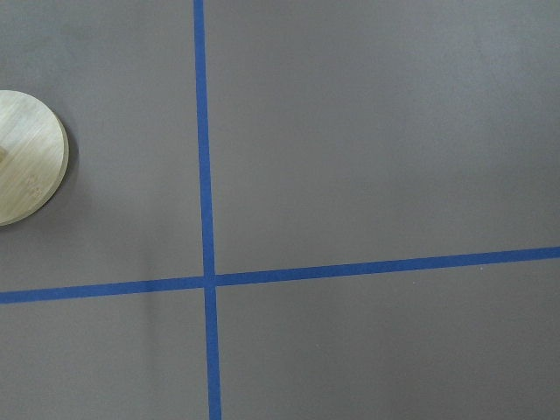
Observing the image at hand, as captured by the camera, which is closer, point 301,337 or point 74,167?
point 301,337

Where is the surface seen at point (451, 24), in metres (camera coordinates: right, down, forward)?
(0.173, -0.189, 0.409)

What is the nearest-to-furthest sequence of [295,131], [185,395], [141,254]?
1. [185,395]
2. [141,254]
3. [295,131]

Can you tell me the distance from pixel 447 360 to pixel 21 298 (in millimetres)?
372

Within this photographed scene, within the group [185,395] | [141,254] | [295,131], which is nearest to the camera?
[185,395]

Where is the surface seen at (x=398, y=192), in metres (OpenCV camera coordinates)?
(0.109, -0.018, 0.375)

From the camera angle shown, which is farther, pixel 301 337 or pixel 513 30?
pixel 513 30

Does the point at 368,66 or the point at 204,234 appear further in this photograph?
the point at 368,66

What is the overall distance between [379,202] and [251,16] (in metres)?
0.225

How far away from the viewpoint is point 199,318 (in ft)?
1.153

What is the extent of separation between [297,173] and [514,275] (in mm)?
215

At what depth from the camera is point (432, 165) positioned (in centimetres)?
38.1

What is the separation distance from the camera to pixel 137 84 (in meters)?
0.392

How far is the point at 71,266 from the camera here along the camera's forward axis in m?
0.358

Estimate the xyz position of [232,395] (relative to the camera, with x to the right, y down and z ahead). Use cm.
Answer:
(-4.0, 15.3, 34.0)

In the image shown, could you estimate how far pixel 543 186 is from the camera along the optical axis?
378mm

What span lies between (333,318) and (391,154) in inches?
6.32

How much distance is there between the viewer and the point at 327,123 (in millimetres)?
387

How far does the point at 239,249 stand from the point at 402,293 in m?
0.149

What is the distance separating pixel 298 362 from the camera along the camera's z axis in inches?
13.62

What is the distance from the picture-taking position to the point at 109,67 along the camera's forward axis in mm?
395

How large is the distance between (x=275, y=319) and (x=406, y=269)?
125 mm

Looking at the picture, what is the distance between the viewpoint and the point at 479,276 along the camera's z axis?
362 millimetres
